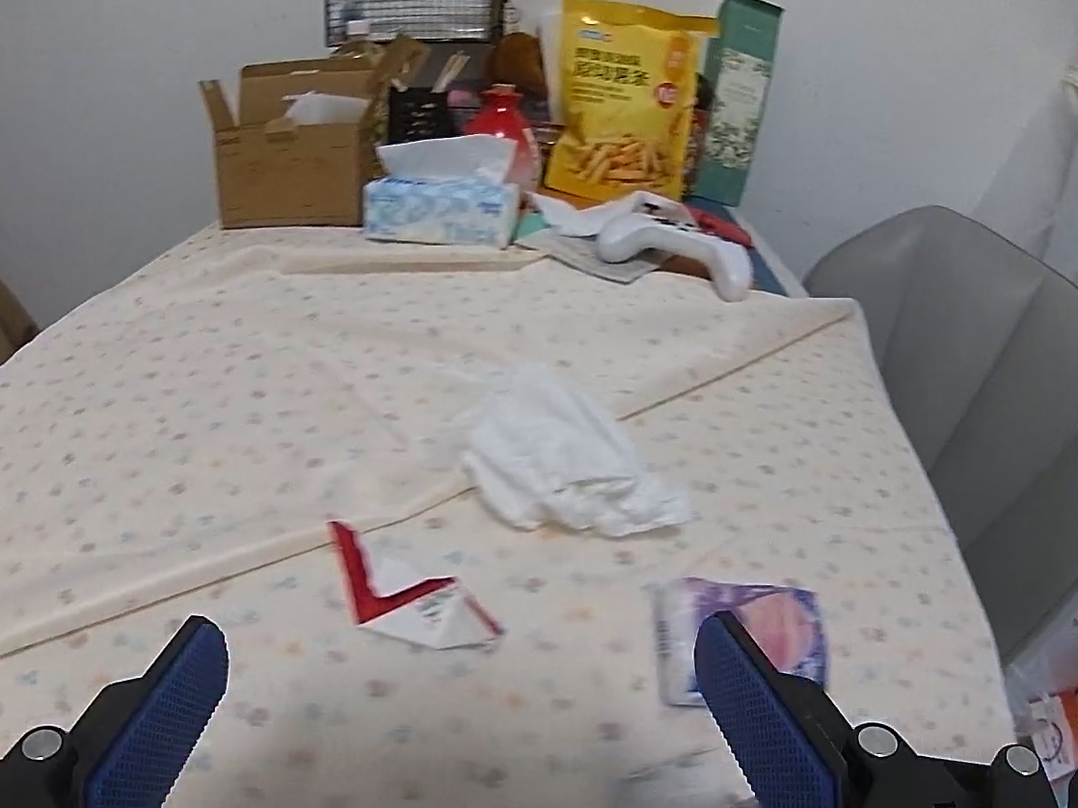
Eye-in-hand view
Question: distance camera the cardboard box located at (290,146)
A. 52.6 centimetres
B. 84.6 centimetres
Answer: A

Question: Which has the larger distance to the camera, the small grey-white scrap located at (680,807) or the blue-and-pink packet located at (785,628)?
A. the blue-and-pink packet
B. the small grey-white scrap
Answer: A

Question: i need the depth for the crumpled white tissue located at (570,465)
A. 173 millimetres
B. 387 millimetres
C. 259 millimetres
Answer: C

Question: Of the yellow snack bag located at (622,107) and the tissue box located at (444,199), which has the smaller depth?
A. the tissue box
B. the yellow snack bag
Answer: A

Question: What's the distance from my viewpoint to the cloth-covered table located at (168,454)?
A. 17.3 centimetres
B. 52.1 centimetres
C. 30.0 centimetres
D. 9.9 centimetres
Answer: C

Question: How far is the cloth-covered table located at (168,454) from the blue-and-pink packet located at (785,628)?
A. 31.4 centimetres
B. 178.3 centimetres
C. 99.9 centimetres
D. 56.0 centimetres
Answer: A

